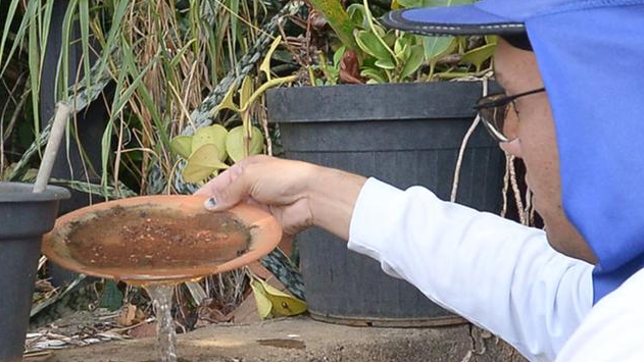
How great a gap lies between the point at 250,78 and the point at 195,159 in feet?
1.10

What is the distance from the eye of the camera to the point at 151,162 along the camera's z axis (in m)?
3.12

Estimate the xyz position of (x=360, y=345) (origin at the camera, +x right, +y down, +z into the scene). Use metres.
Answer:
(0.07, 0.31, 2.53)

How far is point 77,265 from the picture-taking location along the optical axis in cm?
209

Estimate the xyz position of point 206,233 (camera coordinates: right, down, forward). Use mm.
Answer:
(-183, 83, 2139)

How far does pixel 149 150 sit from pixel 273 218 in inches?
37.6

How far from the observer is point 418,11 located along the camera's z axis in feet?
4.94

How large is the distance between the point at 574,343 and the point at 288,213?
1043 mm

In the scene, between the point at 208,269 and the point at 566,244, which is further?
the point at 208,269

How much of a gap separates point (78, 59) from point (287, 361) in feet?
3.85

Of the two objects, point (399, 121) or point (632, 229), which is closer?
point (632, 229)

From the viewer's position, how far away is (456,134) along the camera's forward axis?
8.53 ft

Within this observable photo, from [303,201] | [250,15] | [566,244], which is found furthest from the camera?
[250,15]

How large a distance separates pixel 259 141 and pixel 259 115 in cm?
24

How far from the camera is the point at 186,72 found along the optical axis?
9.92 ft

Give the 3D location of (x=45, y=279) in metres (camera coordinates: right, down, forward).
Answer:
(-0.68, 0.24, 3.33)

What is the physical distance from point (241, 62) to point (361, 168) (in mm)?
481

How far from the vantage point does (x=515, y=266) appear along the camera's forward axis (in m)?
1.79

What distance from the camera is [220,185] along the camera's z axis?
2106mm

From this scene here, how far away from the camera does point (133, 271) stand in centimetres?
207

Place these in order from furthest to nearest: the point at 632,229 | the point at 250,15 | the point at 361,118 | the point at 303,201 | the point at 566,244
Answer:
the point at 250,15, the point at 361,118, the point at 303,201, the point at 566,244, the point at 632,229

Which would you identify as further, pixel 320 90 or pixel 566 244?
pixel 320 90

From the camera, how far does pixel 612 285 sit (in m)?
1.33
